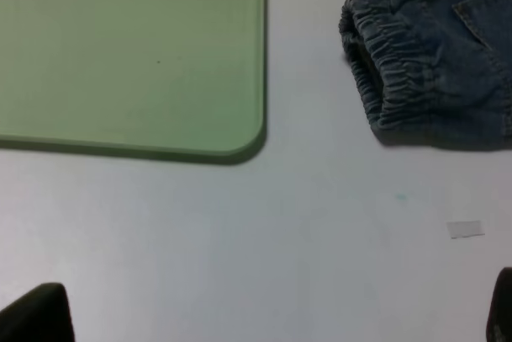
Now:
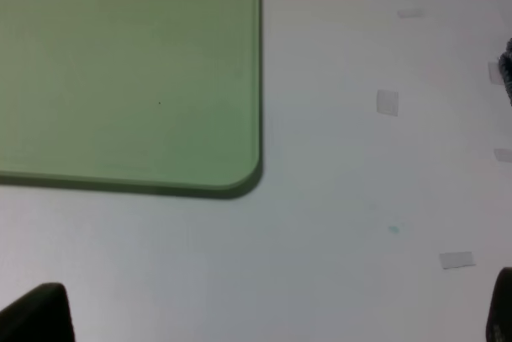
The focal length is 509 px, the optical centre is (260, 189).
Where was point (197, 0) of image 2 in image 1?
out of view
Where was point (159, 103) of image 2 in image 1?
[158, 62]
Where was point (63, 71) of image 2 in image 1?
[57, 26]
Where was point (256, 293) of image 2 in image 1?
[258, 263]
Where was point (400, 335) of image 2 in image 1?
[404, 306]
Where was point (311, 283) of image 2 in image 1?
[315, 253]
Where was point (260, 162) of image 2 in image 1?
[264, 126]
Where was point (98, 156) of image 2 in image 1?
[95, 118]
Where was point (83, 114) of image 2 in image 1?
[79, 74]
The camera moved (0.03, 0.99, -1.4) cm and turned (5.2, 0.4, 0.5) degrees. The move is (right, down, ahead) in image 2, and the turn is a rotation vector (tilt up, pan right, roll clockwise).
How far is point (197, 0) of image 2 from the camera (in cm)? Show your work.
Same point in image 1: out of view, so can't triangulate
Estimated depth ≈ 54.1 cm
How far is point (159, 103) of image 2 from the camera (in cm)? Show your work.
Same point in image 1: (158, 62)
Lens distortion: small
Without the rotation = (158, 62) rotated by (-5.2, -0.4, -0.5) degrees = (155, 111)
Shift in y = 111 − 103 = 8 px, too small to triangulate
Estimated depth ≈ 45.9 cm
